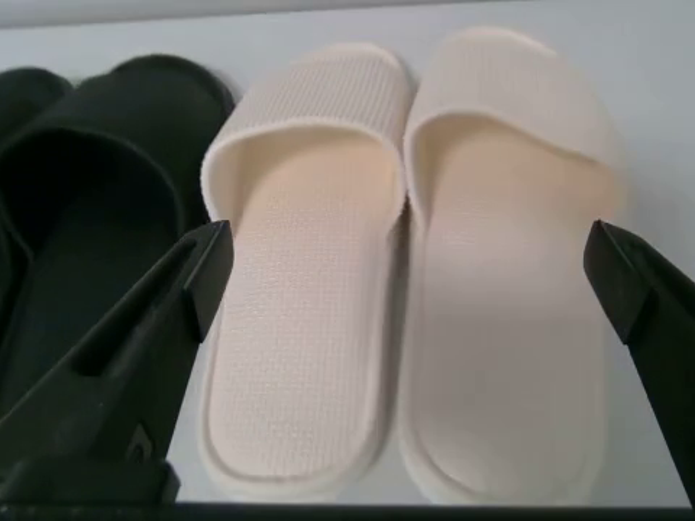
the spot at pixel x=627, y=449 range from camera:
19.1 cm
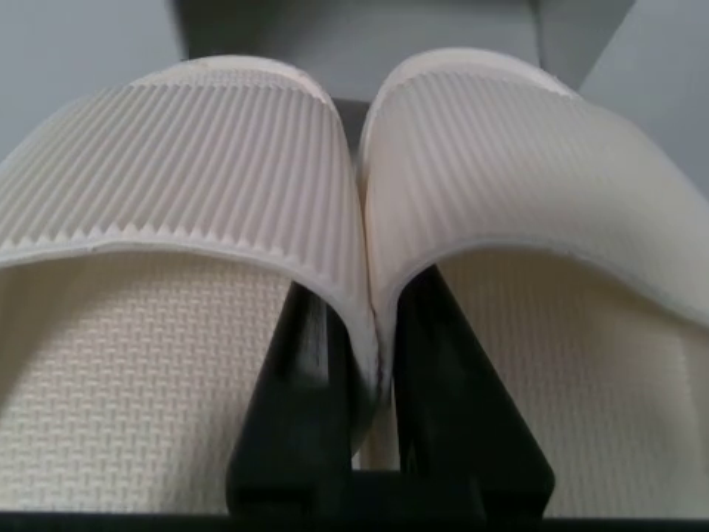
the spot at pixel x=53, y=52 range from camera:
29.3 cm
